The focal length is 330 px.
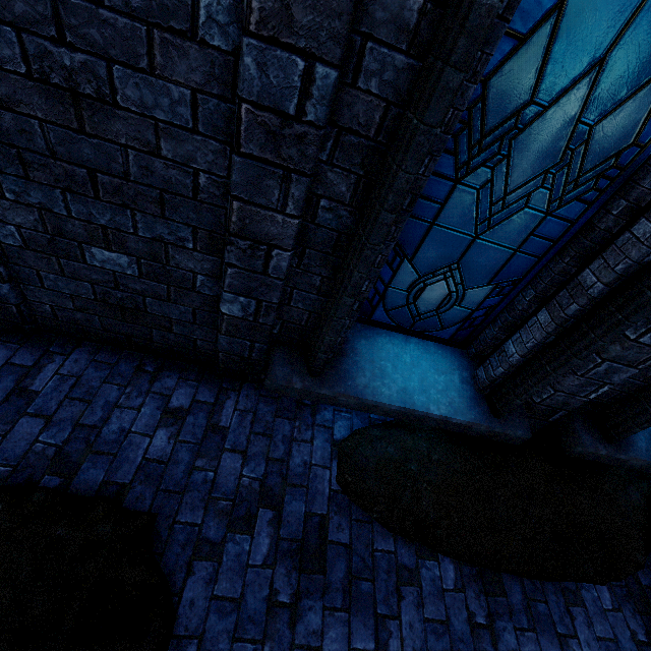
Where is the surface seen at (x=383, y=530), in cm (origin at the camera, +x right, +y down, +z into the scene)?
(48, 167, 265)

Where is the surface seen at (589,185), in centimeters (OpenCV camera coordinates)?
(172, -91, 212)

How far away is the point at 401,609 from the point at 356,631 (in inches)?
14.4

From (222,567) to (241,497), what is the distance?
0.44m

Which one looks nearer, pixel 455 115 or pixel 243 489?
pixel 455 115

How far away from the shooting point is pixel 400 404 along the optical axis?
2775mm

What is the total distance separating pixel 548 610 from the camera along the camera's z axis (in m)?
2.60

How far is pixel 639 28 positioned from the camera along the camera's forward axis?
5.23 ft

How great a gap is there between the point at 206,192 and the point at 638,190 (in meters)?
2.65

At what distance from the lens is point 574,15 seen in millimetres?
1574

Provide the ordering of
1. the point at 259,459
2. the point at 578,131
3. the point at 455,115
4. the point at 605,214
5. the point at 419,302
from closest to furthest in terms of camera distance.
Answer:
the point at 455,115 < the point at 578,131 < the point at 605,214 < the point at 259,459 < the point at 419,302

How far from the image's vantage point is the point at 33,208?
2.05 meters

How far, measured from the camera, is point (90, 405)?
2641mm

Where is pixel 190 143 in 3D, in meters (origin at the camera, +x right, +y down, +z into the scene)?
(-0.71, -0.96, 1.72)

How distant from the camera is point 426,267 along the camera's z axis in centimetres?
265

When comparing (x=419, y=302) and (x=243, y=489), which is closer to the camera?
(x=243, y=489)

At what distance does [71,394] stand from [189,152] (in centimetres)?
220

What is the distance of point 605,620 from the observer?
267cm

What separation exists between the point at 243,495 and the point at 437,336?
2.24 metres

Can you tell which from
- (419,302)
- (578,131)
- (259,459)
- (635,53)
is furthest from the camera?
(419,302)

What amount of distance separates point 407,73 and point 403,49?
9 cm

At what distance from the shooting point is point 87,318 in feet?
9.09

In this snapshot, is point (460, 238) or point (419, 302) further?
point (419, 302)
